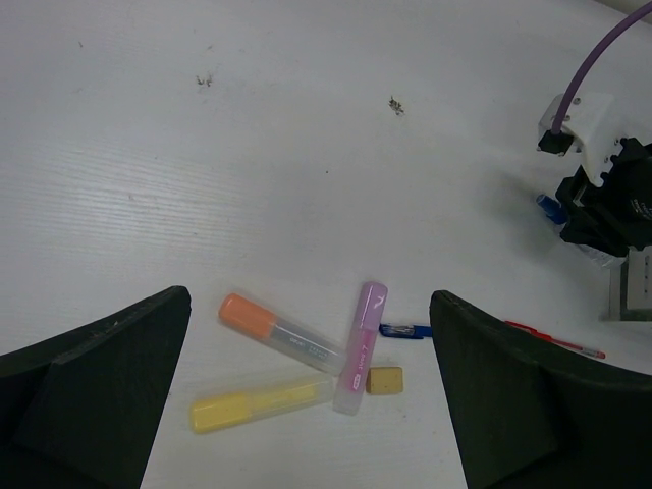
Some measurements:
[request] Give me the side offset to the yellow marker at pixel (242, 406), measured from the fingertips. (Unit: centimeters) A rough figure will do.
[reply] 6cm left
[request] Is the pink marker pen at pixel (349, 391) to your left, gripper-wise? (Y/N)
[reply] N
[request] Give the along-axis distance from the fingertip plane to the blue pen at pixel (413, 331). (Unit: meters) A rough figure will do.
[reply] 0.10m
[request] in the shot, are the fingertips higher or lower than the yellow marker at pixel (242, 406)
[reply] higher
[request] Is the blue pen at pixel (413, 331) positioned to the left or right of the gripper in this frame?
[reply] right
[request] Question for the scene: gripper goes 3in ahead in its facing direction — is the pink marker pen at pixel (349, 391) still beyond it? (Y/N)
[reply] N
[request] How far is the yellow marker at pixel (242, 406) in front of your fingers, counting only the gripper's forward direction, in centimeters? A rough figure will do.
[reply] 2cm
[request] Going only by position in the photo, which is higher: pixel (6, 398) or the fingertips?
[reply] the fingertips
